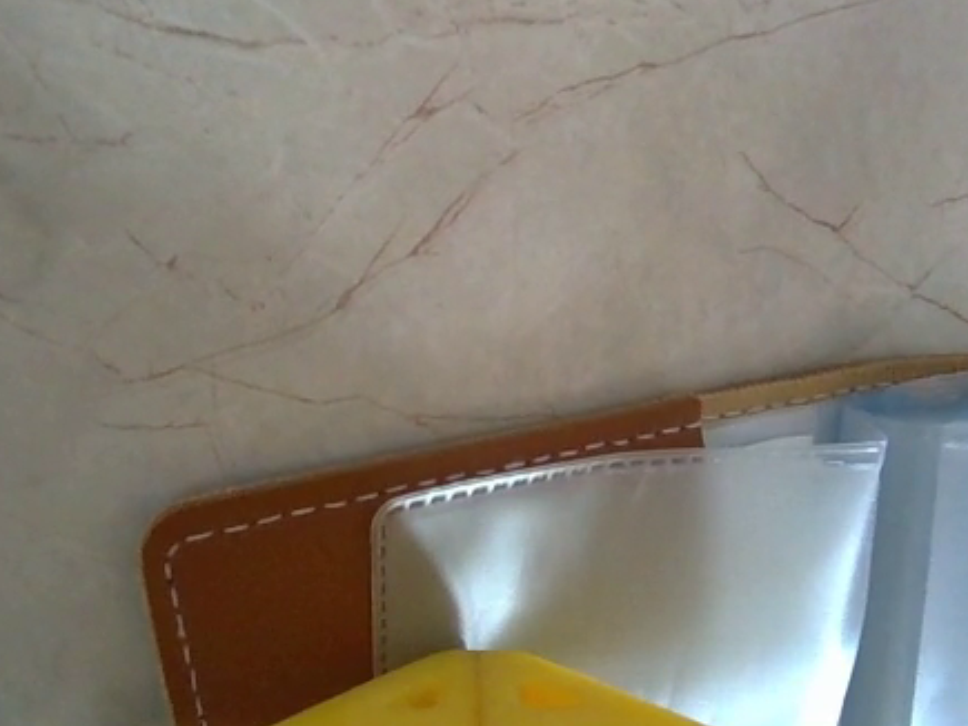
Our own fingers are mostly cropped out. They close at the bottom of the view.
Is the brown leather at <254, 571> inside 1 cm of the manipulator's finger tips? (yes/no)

no

